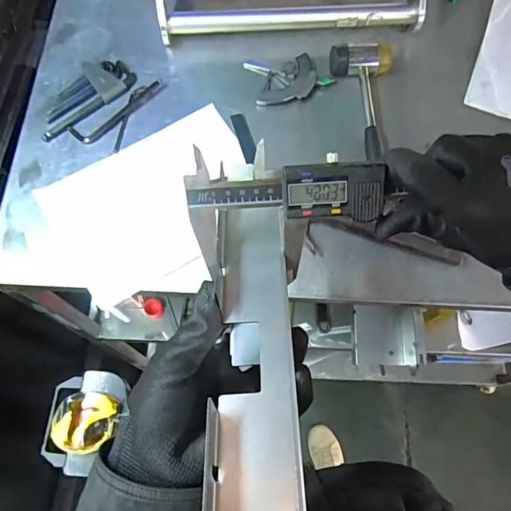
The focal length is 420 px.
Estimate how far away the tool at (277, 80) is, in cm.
68.1
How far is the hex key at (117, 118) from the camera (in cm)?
66.0
